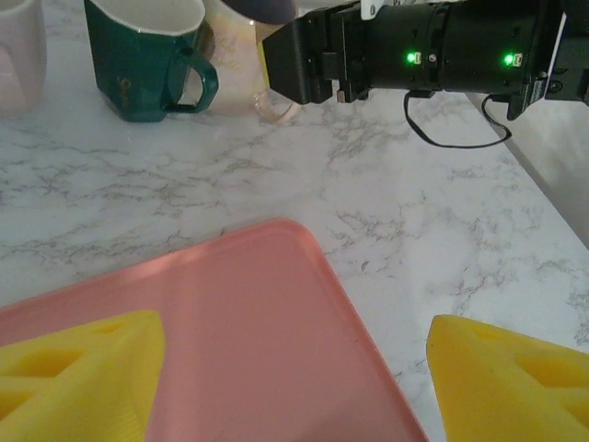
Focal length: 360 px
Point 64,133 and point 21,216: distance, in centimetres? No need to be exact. Roughly 8 cm in a straight line.
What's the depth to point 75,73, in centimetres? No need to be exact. Maybe 34 cm.
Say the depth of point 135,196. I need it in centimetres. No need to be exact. Estimated at 31 cm.
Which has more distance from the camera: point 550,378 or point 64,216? Looks like point 64,216.
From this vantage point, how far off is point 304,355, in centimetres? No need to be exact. 30 cm, roughly.
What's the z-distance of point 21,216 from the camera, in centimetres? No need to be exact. Approximately 26 cm.
